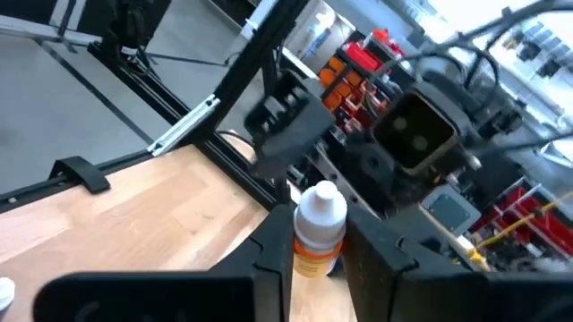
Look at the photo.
Judging by the image, how wide do you think the white cap at (x=320, y=209) is?
The estimated width of the white cap at (x=320, y=209) is 16 millimetres.
Can u tell how long the white cap at (x=320, y=209) is
The length of the white cap at (x=320, y=209) is about 22 millimetres.
Tell me how far into the scene the white cap at (x=320, y=209) sits, measured from the camera.
The camera sees the white cap at (x=320, y=209) at a depth of 87 millimetres.
